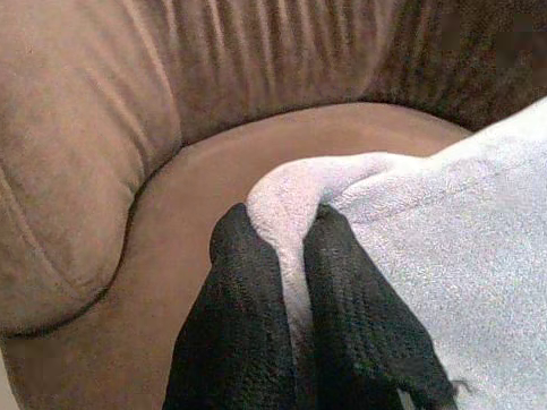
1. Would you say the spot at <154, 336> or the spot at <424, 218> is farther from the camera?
the spot at <154, 336>
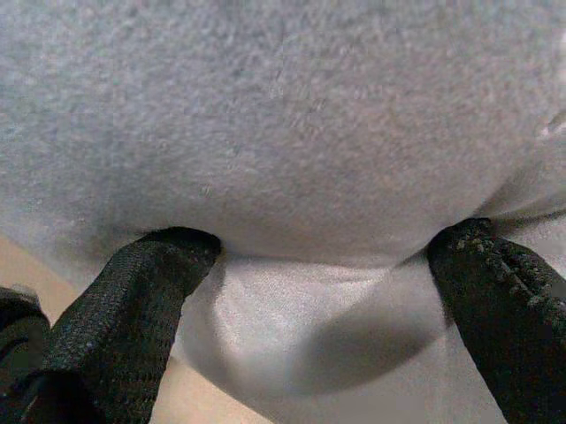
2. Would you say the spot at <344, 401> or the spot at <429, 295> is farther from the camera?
the spot at <344, 401>
